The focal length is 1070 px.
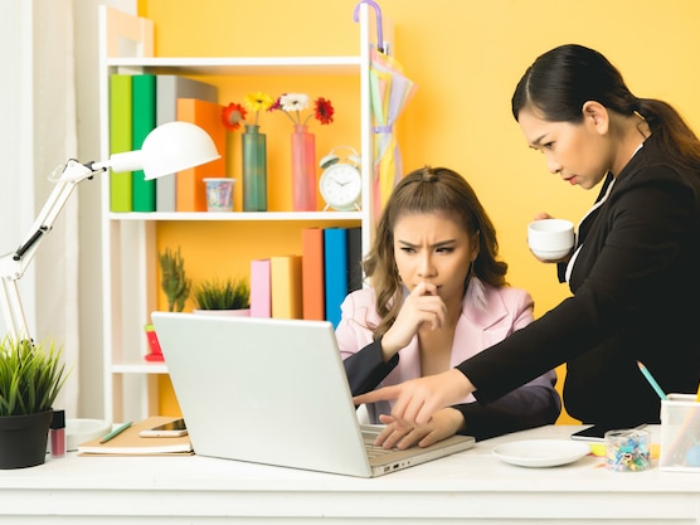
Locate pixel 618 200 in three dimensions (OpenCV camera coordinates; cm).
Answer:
(43, -10, 170)

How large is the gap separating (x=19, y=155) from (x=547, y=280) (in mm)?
1569

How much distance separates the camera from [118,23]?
311 centimetres

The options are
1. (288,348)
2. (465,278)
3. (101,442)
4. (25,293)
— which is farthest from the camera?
(25,293)

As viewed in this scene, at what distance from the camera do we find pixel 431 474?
152 centimetres

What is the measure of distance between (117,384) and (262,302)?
501mm

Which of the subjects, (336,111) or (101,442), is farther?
(336,111)

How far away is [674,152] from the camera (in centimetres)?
174

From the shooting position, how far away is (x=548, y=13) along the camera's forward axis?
3211 millimetres

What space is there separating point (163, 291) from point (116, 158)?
1.50m

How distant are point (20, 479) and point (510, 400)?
0.85m

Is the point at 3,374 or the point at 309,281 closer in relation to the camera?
the point at 3,374

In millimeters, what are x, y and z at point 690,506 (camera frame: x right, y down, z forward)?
(455, 326, 1426)

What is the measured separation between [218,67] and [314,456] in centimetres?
184

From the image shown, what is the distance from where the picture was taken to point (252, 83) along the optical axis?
11.0 ft

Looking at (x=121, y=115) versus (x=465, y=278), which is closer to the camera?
(x=465, y=278)

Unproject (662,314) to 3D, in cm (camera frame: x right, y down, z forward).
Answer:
(51, 8, 174)

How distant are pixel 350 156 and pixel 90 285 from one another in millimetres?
930

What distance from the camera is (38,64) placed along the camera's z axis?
302cm

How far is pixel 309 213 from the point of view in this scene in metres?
3.06

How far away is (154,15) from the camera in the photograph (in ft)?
11.1

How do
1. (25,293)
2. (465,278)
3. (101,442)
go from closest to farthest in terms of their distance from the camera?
(101,442), (465,278), (25,293)

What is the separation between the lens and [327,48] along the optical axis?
331 cm
